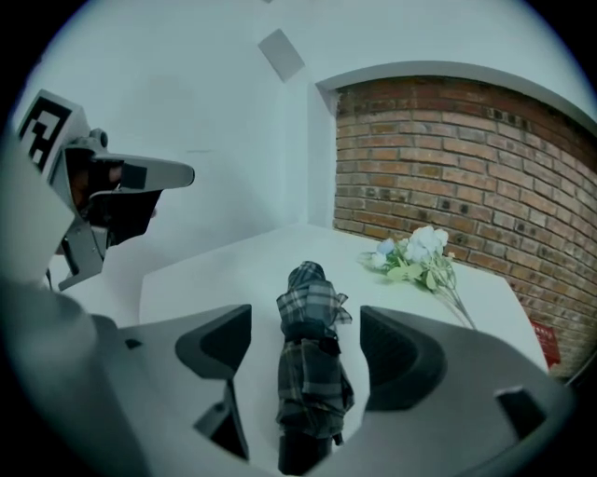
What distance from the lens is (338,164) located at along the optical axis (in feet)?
2.17

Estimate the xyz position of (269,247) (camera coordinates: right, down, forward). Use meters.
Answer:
(-0.102, 0.028, 0.408)

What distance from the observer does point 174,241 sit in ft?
1.20

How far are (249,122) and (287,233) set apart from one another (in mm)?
477

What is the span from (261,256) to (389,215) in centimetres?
56.2

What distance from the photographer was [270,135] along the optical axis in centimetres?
54.0

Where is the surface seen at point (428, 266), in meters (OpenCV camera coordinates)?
(0.235, 0.055, 0.212)

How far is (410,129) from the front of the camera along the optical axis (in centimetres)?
40.5

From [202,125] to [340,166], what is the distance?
0.61 metres

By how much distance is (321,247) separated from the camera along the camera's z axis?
0.41m

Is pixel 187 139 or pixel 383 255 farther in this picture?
pixel 187 139

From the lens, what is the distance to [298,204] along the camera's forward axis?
635mm

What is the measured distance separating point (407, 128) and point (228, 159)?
28.37 inches

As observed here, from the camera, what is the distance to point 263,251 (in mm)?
387

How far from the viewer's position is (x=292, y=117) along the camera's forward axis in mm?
516

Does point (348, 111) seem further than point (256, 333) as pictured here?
Yes

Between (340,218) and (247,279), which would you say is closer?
(247,279)

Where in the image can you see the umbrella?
(312,367)
